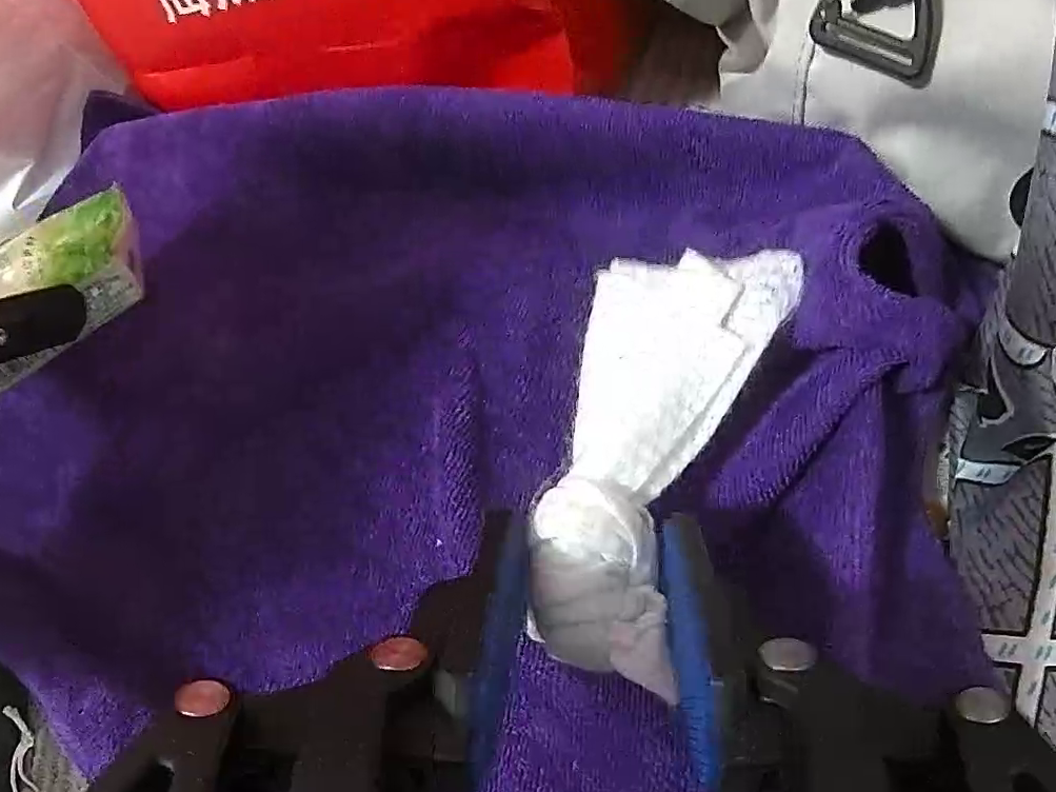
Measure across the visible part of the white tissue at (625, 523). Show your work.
Physical span ≈ 8.2 cm
Opposite edges: (581, 667), (707, 259)
Span in pixels = sqrt((707 - 581)^2 + (667 - 259)^2) = 427 px
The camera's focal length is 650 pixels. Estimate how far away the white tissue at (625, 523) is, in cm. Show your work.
Distance from the camera = focal length * physical span / span in pixels = 650 * 8.2 / 427 = 12.5 cm
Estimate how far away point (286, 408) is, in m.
0.177
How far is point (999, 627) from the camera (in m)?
0.103
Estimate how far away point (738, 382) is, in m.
0.120
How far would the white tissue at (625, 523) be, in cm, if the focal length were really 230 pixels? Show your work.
Distance from the camera = focal length * physical span / span in pixels = 230 * 8.2 / 427 = 4.4 cm
